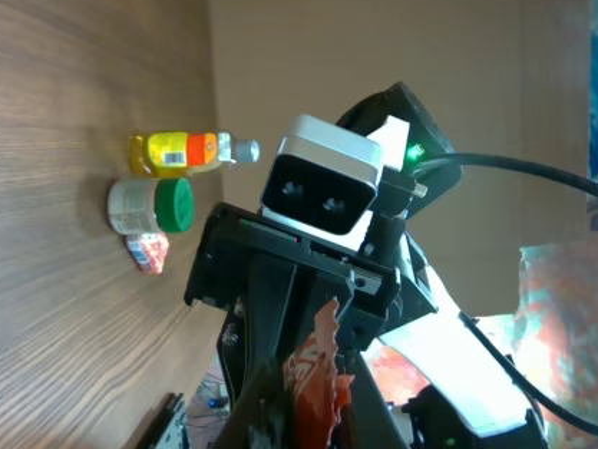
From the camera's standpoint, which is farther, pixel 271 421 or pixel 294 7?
pixel 294 7

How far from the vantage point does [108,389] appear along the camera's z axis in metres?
0.530

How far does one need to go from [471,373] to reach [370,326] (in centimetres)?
18.1

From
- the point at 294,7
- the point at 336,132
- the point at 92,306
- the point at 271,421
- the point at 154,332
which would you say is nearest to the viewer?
the point at 271,421

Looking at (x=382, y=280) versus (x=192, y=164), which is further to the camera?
(x=192, y=164)

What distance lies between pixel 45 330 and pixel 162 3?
525mm

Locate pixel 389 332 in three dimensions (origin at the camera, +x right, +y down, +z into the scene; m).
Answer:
(0.066, 0.078, 0.340)

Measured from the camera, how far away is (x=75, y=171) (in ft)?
1.579

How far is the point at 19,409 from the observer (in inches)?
15.43

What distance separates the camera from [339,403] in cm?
7.8

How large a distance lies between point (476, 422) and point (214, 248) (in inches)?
12.41

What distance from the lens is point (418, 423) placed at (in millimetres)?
468

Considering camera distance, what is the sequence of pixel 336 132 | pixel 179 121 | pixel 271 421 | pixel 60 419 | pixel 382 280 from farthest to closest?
pixel 179 121, pixel 60 419, pixel 382 280, pixel 336 132, pixel 271 421

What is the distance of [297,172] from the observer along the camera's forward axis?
18.7cm

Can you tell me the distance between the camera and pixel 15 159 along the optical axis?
0.394m

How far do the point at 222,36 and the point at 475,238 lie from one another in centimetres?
69.4

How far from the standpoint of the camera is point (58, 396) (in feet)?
1.455

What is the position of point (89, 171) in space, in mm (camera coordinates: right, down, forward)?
(-225, -57, 505)

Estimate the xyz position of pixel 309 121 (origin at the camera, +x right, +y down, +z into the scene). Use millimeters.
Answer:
(4, -41, 185)

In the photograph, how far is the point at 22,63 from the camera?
15.94 inches

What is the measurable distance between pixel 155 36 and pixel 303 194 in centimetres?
59.7

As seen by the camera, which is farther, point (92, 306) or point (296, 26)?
point (296, 26)

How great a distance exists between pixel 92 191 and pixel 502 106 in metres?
0.837
